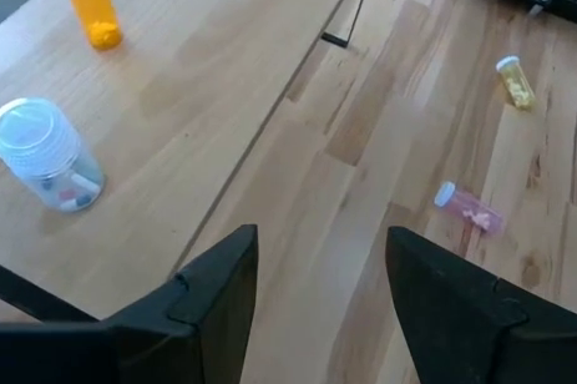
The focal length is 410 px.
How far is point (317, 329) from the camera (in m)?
0.35
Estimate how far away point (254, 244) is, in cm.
9.4
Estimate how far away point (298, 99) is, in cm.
46.0
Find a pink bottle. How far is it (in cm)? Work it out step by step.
Position in the image: (455, 201)
Edges: (438, 190), (501, 226)
Span in pixels = √((501 − 438)² + (226 − 190)²) = 73 px
Physical span ≈ 7.5 cm
Depth = focal length × physical span / span in pixels = 410 × 7.5 / 73 = 42.1 cm
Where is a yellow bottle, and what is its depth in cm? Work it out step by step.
Position in the image: (521, 92)
Edges: (504, 58), (528, 107)
Span in pixels = √((528 − 504)² + (107 − 58)²) = 55 px
Physical span ≈ 6.8 cm
Depth = focal length × physical span / span in pixels = 410 × 6.8 / 55 = 50.7 cm
